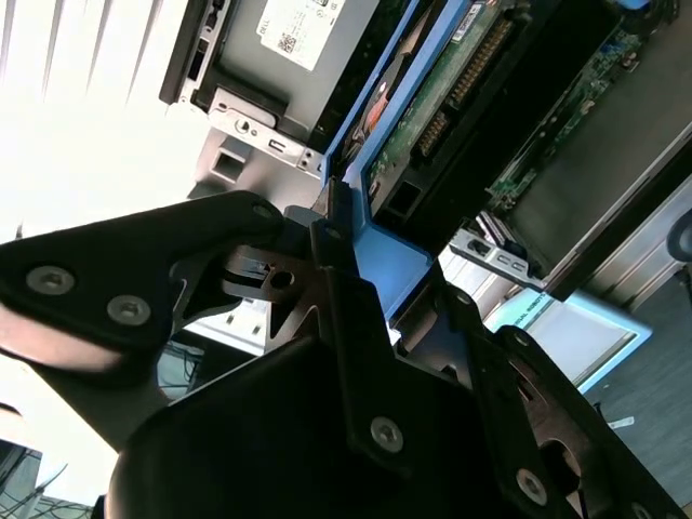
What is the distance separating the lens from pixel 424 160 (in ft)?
0.411

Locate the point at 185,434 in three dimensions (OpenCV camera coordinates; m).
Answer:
(-0.022, 0.024, 0.058)

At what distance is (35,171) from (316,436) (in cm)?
55.7

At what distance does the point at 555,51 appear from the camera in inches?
4.18

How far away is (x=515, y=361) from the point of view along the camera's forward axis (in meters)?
0.113

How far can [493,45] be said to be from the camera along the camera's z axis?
110mm

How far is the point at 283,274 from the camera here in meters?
0.109

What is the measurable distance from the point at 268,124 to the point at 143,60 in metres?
0.224

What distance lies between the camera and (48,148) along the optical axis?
1.539 ft

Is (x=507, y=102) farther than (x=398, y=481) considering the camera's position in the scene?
Yes

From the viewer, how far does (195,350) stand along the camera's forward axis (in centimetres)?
143.1

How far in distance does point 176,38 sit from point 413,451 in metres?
0.280

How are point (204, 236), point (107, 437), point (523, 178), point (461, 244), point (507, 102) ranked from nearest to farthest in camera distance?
1. point (107, 437)
2. point (204, 236)
3. point (507, 102)
4. point (461, 244)
5. point (523, 178)

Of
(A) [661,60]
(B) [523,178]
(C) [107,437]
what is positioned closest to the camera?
(C) [107,437]

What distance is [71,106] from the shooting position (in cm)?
44.5

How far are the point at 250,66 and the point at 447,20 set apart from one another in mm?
181

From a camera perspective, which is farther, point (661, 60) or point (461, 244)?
point (661, 60)

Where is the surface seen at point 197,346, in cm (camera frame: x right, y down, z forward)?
(-49.3, 29.9, 142.6)

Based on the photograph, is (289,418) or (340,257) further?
(340,257)

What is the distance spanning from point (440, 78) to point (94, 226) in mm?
103

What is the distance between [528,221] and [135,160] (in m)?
0.437

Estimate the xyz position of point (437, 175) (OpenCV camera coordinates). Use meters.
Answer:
(0.027, -0.024, 0.125)

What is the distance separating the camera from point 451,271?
21.98 inches
